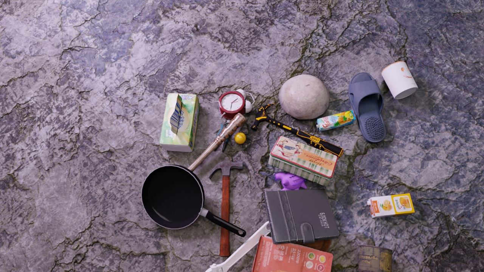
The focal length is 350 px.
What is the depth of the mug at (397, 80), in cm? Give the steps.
Opposite edges: (391, 63), (408, 96)
Physical size ≈ 12.5 cm
Size in pixels = √((408 - 391)² + (96 - 63)²) = 37 px
Distance from the camera = focal length × physical size / size in pixels = 350 × 12.5 / 37 = 118.2 cm
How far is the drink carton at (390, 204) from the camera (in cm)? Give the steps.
Opposite edges: (369, 207), (412, 202)
Physical size ≈ 13.2 cm
Size in pixels = √((412 - 369)² + (207 - 202)²) = 43 px
Distance from the camera = focal length × physical size / size in pixels = 350 × 13.2 / 43 = 107.4 cm
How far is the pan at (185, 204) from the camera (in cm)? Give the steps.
Opposite edges: (177, 164), (241, 236)
Physical size ≈ 29.9 cm
Size in pixels = √((241 - 177)² + (236 - 164)²) = 96 px
Distance from the camera = focal length × physical size / size in pixels = 350 × 29.9 / 96 = 109.0 cm
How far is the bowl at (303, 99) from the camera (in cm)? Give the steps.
Opposite edges: (278, 96), (329, 96)
Physical size ≈ 17.5 cm
Size in pixels = 329 - 278 = 51 px
Distance from the camera = focal length × physical size / size in pixels = 350 × 17.5 / 51 = 120.1 cm
